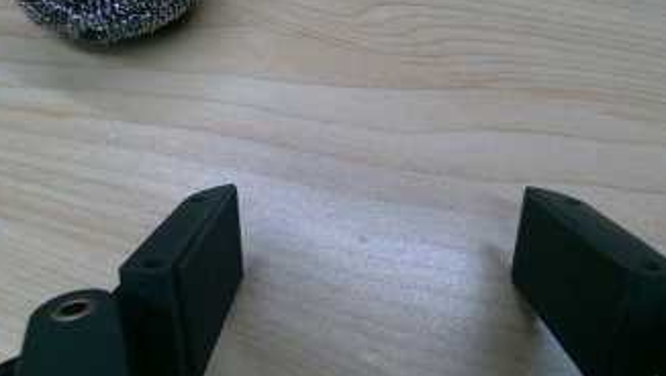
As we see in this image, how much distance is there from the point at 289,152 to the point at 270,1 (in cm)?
6.5

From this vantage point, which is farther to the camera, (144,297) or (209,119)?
(209,119)

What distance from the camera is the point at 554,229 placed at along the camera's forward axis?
8.0 cm

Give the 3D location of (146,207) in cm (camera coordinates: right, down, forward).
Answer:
(-5.0, 0.5, 12.0)

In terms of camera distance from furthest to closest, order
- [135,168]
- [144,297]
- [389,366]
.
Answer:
[135,168]
[389,366]
[144,297]

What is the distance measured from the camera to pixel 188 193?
12.2 cm

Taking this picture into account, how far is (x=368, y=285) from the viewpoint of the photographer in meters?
0.110

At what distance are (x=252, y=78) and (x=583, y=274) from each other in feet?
0.355

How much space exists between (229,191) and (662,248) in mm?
113

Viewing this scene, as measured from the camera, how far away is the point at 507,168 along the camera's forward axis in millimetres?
127

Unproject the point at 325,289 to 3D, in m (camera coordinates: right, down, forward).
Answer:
(-0.002, 0.025, 0.109)

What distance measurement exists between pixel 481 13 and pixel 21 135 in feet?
0.502

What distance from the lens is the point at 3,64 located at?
0.144m

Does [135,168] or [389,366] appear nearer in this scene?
[389,366]

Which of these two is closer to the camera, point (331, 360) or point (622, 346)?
point (622, 346)

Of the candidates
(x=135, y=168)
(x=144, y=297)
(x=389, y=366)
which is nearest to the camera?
(x=144, y=297)

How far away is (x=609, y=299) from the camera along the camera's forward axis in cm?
6.6

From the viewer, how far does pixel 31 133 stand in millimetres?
131

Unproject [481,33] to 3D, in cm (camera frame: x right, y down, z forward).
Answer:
(5.1, -5.3, 15.3)

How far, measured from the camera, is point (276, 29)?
15.3 cm

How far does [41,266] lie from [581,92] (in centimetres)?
16.4

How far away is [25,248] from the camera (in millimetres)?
114
